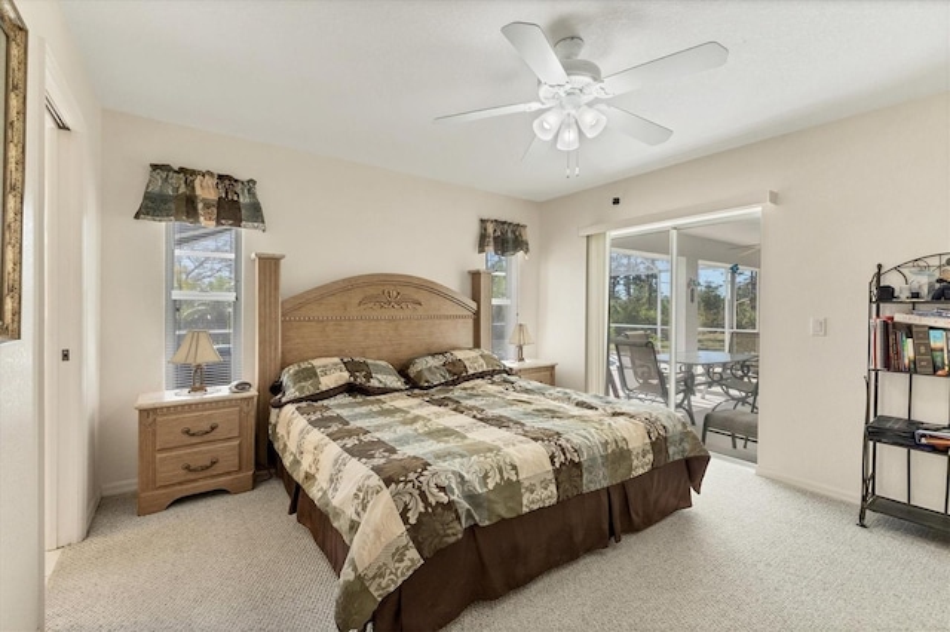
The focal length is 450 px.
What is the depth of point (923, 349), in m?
2.51
